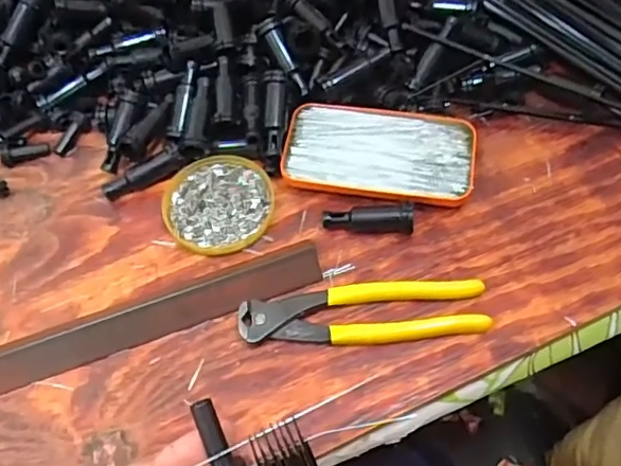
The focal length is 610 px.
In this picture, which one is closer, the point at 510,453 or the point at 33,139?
the point at 33,139

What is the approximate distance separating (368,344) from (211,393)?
10.8cm

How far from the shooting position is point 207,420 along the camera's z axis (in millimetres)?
265

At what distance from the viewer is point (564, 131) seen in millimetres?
493

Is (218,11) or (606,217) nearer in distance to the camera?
(606,217)

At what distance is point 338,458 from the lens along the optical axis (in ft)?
1.30

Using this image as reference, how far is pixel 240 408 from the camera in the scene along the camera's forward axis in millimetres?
389

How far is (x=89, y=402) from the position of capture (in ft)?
1.31

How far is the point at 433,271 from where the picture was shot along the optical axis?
432 mm

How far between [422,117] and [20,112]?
33.6 centimetres

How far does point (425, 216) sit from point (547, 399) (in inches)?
33.11

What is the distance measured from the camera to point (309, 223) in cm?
45.9

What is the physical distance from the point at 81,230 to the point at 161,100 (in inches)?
5.03

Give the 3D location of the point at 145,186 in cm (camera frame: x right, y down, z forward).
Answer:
(-13.2, -3.7, 48.4)

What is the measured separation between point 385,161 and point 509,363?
172 millimetres

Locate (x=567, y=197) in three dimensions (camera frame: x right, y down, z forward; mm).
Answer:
(195, -27, 459)

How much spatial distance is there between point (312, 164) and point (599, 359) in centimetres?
81.4

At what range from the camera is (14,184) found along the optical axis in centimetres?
49.2

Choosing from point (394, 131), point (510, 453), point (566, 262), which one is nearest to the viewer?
point (566, 262)

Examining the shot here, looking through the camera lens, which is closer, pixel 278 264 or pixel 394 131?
pixel 278 264

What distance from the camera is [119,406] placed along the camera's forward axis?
395mm

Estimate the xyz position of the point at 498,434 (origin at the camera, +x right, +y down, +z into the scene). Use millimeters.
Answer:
(338, 363, 1089)

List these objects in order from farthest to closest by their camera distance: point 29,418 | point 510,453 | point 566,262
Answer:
point 510,453
point 566,262
point 29,418
